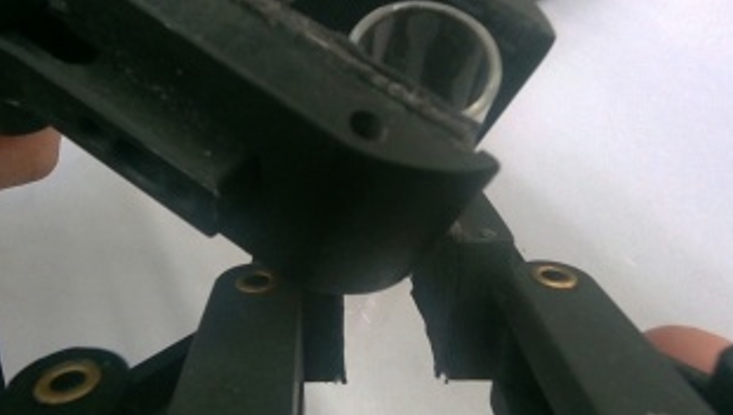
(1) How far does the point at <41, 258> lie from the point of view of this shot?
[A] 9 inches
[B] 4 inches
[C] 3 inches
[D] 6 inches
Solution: A
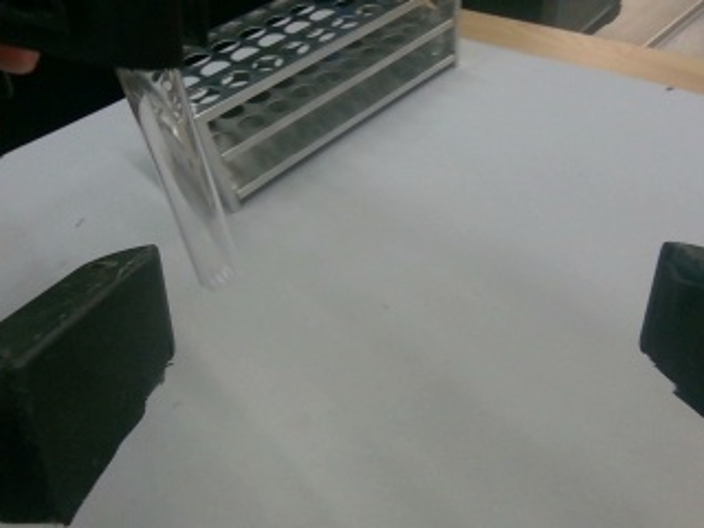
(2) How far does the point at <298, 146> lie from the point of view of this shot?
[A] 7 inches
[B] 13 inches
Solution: B
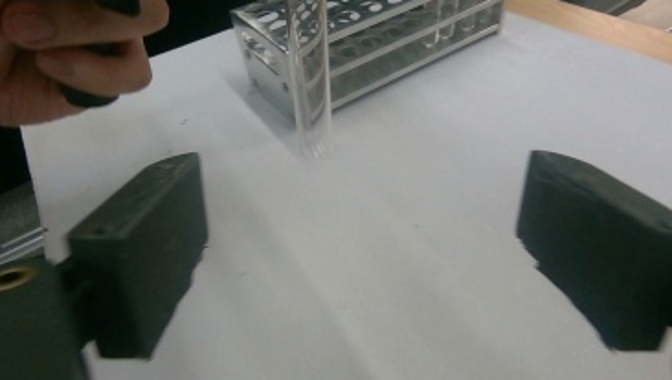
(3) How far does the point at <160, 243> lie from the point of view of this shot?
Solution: 3 inches
